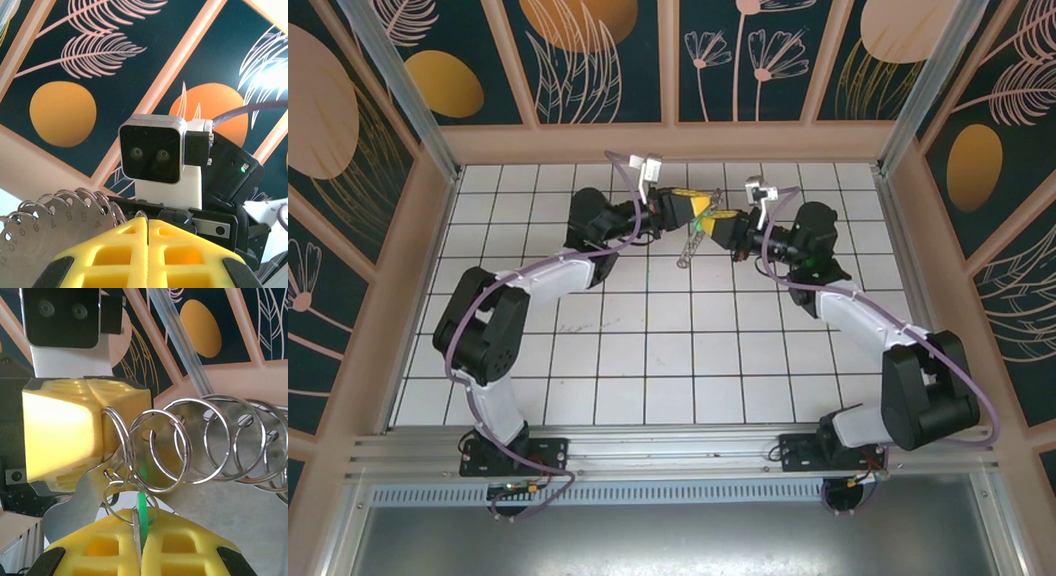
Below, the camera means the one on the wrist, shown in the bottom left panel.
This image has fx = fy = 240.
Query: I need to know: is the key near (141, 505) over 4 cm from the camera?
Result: Yes
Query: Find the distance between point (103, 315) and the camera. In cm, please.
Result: I'd estimate 14.2 cm.
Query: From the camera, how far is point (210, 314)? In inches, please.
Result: Close to 25.2 in.
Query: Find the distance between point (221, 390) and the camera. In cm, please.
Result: About 81.6 cm from the camera.
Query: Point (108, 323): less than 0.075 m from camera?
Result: No
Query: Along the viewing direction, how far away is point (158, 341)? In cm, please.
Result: Close to 78.1 cm.
